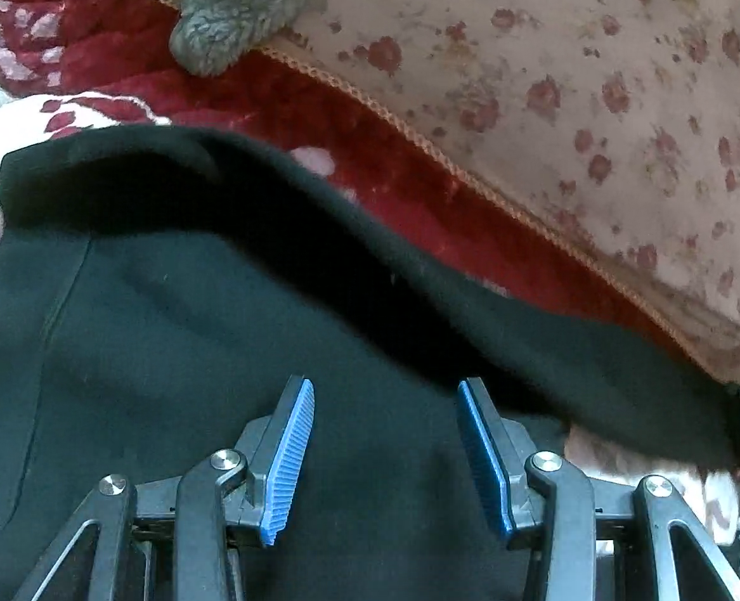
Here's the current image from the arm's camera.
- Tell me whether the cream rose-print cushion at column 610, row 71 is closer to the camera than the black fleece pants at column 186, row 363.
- no
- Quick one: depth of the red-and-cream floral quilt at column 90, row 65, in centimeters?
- about 18.7 centimeters
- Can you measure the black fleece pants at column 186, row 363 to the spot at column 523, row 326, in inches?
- about 5.5 inches
